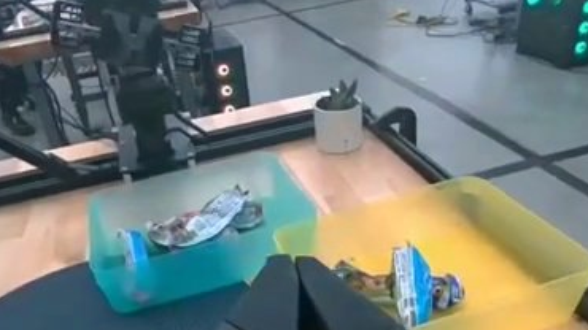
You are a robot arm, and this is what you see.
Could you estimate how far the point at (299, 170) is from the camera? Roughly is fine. Roughly 81 cm.
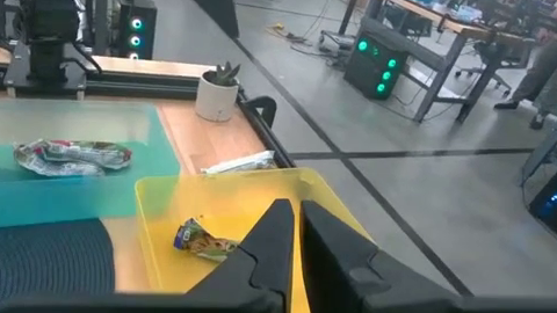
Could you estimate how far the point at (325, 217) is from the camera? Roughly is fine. Roughly 10 cm.
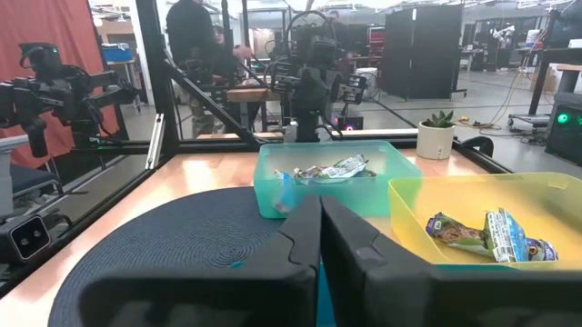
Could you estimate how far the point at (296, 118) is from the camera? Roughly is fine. Roughly 74 cm.
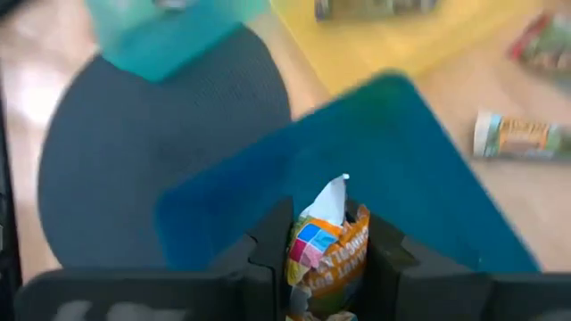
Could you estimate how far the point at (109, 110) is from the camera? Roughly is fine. Roughly 41 cm.
